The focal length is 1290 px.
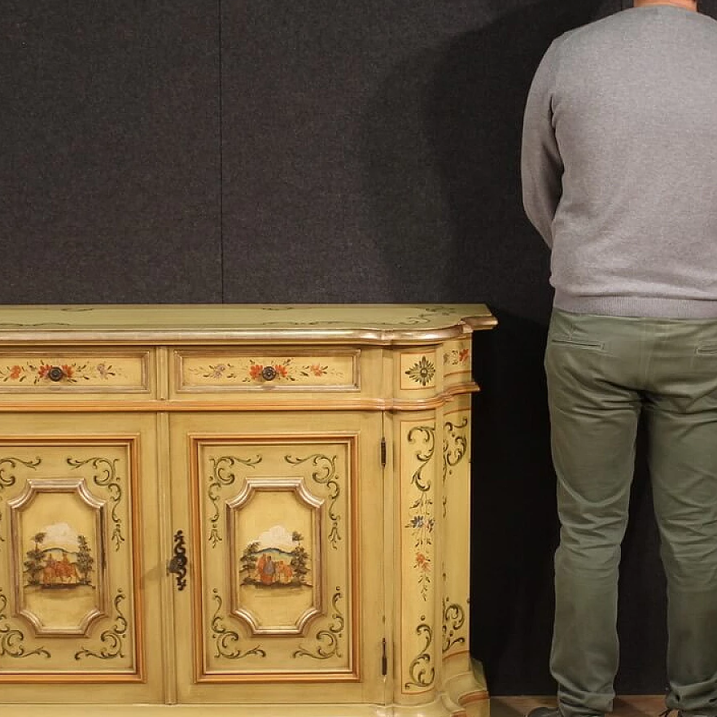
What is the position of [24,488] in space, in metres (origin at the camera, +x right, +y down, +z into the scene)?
(-0.72, 0.28, 2.79)

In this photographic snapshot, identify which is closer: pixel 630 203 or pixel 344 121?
pixel 630 203

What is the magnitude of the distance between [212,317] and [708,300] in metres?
1.06

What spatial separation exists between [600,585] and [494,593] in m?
0.46

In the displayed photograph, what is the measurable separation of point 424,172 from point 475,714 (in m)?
1.27

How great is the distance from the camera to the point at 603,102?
2557mm

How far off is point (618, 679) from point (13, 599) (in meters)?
1.48

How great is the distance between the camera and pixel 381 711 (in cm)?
286

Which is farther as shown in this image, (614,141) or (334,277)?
(334,277)

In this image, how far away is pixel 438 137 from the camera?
3.04m

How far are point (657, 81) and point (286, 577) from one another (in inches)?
51.0

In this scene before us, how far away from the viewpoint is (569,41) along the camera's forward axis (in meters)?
2.63

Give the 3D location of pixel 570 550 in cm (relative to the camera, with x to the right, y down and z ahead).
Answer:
(46, 42, 282)

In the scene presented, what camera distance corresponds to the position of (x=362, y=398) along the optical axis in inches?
108

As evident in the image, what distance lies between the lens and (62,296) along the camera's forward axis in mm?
3066

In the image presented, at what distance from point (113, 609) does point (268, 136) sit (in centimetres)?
114

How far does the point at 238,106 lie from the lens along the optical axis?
301cm

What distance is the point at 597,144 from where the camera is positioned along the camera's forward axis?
8.43 feet

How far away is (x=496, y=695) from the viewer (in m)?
3.24

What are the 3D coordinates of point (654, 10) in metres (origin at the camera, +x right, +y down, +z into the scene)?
(0.59, -0.70, 2.59)

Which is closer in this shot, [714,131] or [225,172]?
[714,131]
